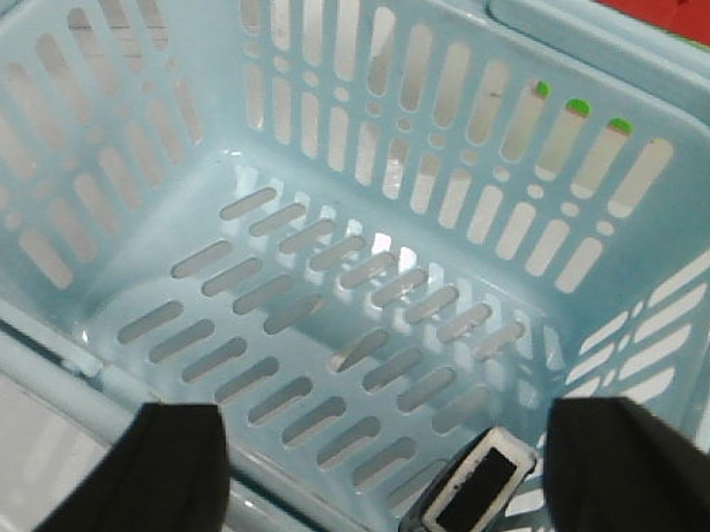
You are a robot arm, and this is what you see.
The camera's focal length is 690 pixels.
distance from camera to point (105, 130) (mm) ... 354
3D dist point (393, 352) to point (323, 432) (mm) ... 60
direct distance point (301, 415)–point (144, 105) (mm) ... 185
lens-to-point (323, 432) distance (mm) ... 376
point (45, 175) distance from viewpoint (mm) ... 331
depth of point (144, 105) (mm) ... 371
